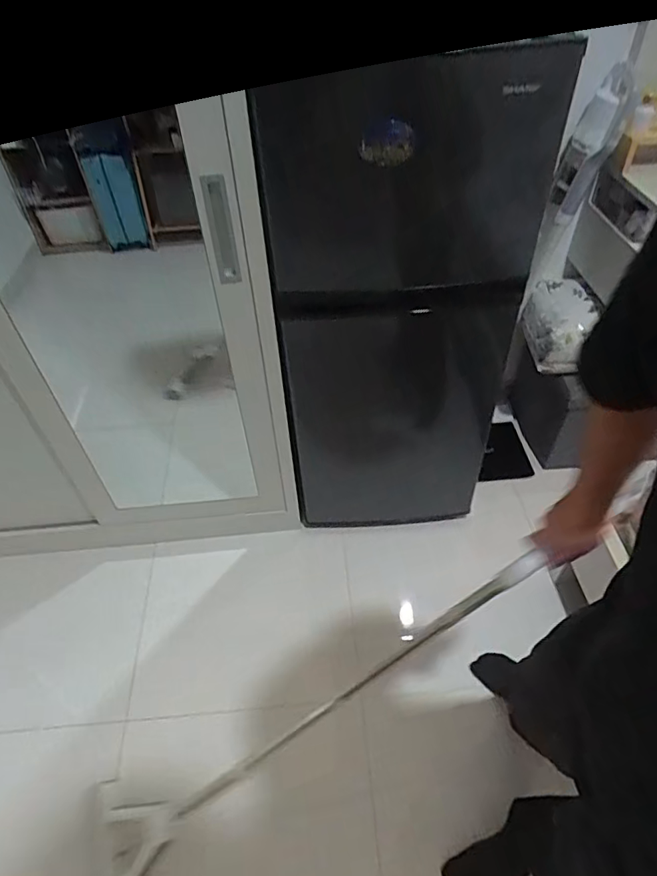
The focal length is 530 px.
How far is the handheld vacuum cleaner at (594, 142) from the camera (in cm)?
125.9
